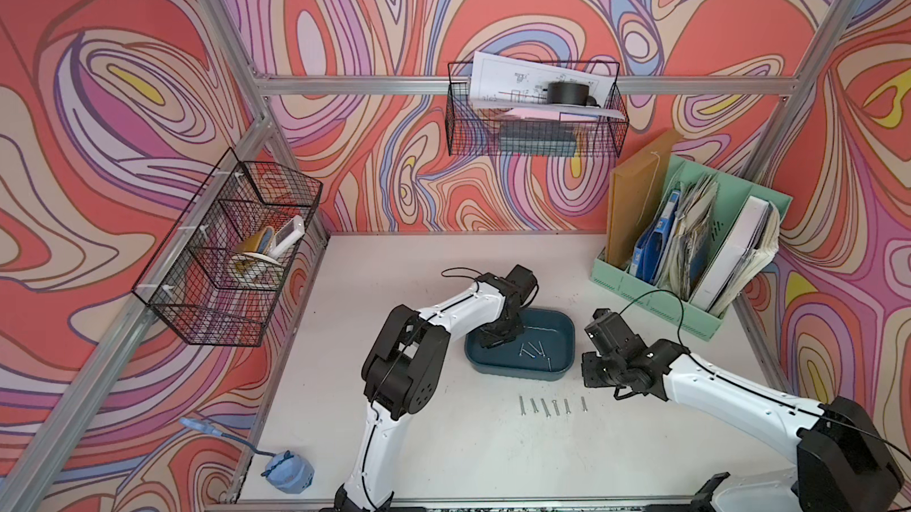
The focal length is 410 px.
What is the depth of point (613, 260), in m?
1.056
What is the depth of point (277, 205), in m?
1.022
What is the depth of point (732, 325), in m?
1.042
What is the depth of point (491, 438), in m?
0.864
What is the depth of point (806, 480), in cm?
43.9
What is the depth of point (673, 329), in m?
1.029
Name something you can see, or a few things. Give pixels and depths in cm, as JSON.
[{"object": "blue folder", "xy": [648, 254], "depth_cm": 100.2}, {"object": "white binder", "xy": [748, 226], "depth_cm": 87.3}, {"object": "brown cardboard folder", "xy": [637, 182], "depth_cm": 88.9}, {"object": "stack of papers in organizer", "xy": [696, 195], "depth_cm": 94.8}, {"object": "green file organizer box", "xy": [690, 243], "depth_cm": 91.1}]
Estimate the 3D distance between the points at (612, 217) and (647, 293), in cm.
24.5
